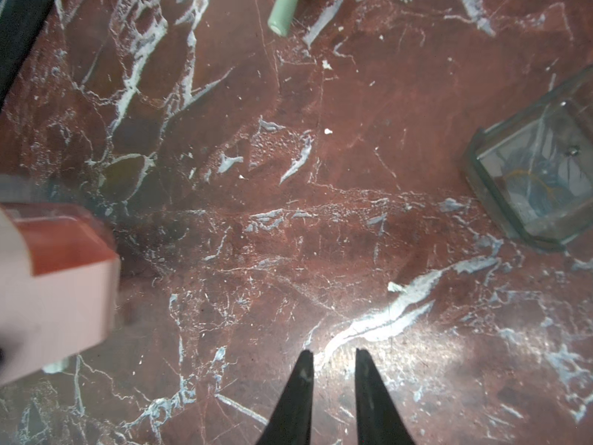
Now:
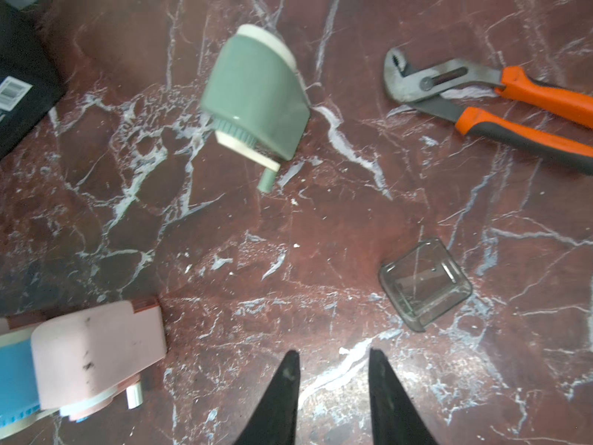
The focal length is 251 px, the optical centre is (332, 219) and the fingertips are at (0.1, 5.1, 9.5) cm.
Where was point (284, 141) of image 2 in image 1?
out of view
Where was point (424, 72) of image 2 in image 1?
out of view
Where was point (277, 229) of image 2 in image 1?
[301, 110]
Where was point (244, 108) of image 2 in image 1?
out of view
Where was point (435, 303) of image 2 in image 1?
[567, 214]
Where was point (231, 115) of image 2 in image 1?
out of view
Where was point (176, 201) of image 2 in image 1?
[178, 87]
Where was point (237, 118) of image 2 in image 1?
out of view
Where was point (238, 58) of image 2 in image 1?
out of view
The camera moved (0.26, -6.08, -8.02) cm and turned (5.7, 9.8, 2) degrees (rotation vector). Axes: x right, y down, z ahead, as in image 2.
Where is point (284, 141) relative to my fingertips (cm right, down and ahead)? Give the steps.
Match in image 1: out of view, so can't triangulate
Depth by eye ≈ 21.9 cm
Right of the camera ≈ -4.1 cm
Down from the camera ≈ -6.4 cm
From the fingertips = (right, down, depth) − fingertips = (-4.1, -6.4, 21.9) − (0.1, 5.1, 9.5) = (-4.2, -11.5, 12.4) cm
Would closing now pinch that exact spot? no
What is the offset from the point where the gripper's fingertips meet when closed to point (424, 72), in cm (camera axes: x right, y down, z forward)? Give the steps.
Match in image 1: out of view, so can't triangulate
Depth by eye ≈ 21.8 cm
Right of the camera ≈ 8.0 cm
Down from the camera ≈ -11.9 cm
From the fingertips = (right, down, depth) − fingertips = (8.0, -11.9, 21.8) − (0.1, 5.1, 9.5) = (7.9, -17.0, 12.3) cm
Would closing now pinch that exact spot? no
